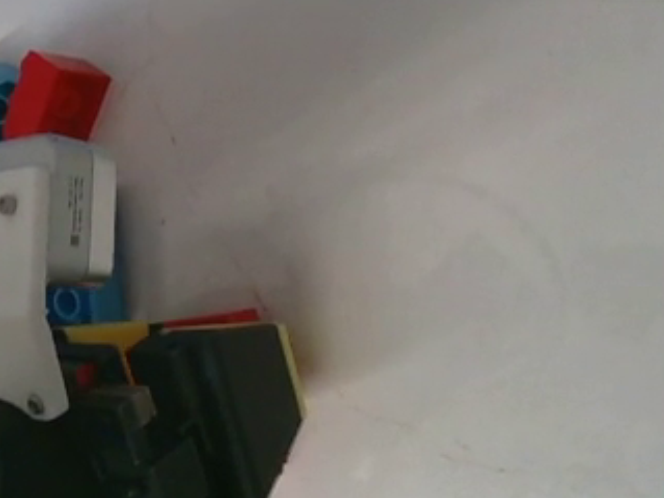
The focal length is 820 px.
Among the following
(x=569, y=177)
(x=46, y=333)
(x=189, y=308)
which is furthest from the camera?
(x=189, y=308)

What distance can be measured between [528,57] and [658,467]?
0.426 ft

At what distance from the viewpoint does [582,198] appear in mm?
258

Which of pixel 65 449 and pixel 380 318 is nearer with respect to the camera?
pixel 65 449

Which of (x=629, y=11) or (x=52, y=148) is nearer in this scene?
(x=52, y=148)

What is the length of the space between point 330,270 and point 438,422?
64mm

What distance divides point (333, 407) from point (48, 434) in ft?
0.385

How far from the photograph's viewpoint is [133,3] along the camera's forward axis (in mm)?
329

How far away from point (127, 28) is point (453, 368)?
189 mm

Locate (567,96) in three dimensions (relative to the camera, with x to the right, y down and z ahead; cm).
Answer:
(7.0, -4.6, 25.8)

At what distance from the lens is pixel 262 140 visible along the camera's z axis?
0.307m

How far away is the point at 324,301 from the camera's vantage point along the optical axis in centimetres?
29.9

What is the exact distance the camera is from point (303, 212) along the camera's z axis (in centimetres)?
30.0

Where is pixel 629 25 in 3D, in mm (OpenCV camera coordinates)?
(86, -65, 249)

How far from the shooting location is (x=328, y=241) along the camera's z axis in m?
0.297

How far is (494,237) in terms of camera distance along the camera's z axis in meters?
0.271

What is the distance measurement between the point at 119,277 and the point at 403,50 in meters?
0.152

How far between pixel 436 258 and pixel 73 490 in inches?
5.45

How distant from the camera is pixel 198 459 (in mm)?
226

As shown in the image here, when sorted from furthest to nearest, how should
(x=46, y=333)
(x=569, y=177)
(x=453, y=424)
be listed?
(x=453, y=424)
(x=569, y=177)
(x=46, y=333)

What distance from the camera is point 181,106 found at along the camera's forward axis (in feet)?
1.056

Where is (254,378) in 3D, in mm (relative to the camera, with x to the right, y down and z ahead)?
(-24, 40, 252)

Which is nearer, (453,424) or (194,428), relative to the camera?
(194,428)
